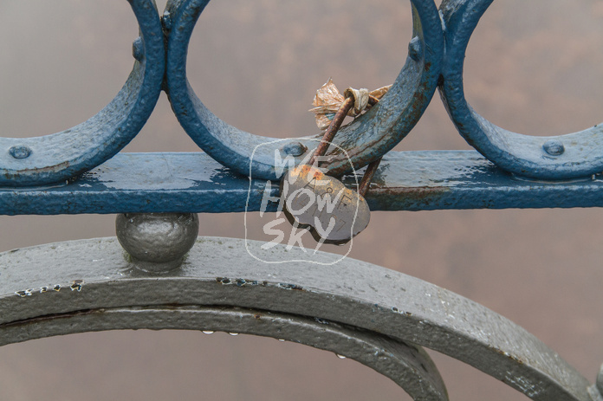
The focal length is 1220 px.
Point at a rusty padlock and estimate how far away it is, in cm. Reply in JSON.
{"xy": [326, 195], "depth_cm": 66.7}
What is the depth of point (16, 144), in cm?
68.6
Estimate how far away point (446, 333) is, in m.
0.764
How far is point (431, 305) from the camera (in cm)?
78.1
